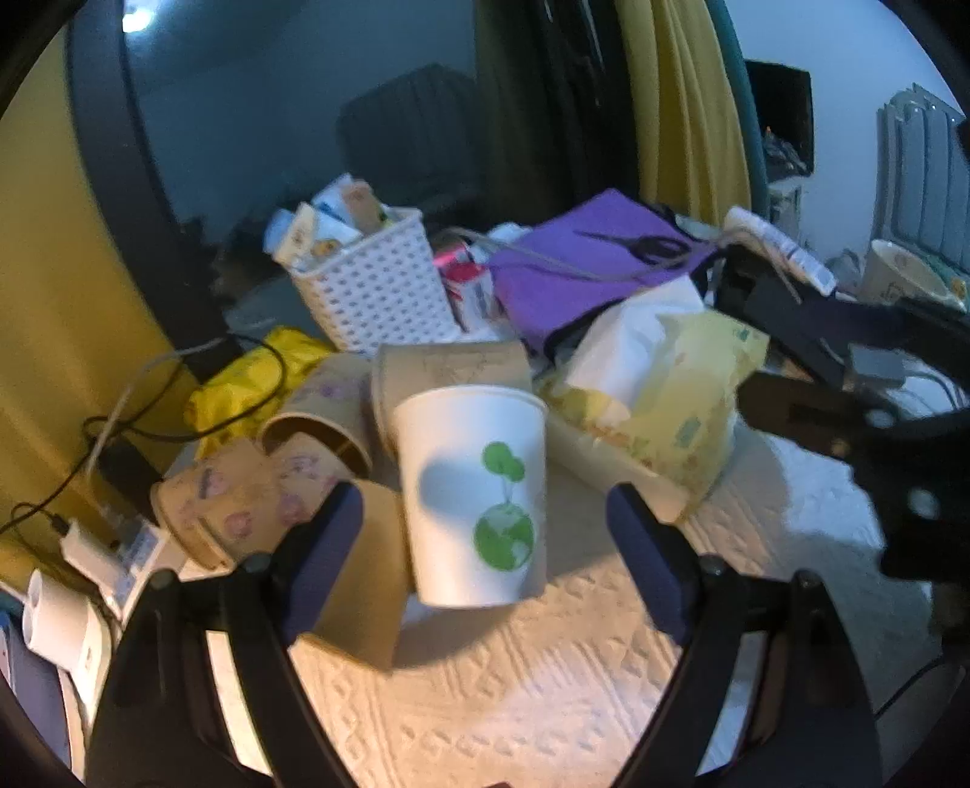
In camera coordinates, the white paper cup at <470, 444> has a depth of 13.5 cm.
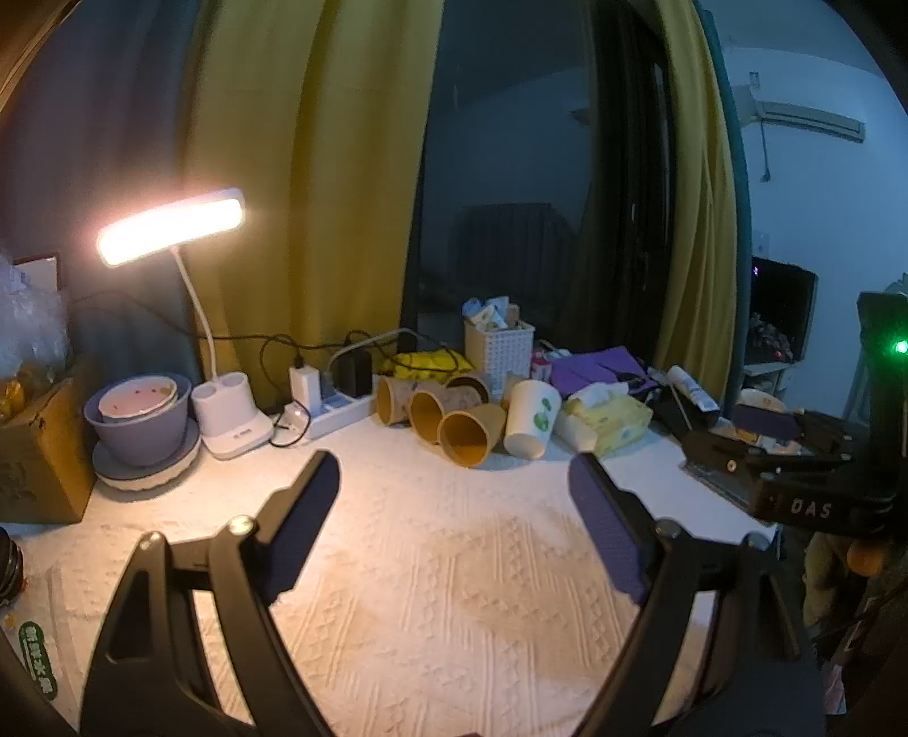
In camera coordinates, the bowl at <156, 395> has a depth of 34.2 cm.
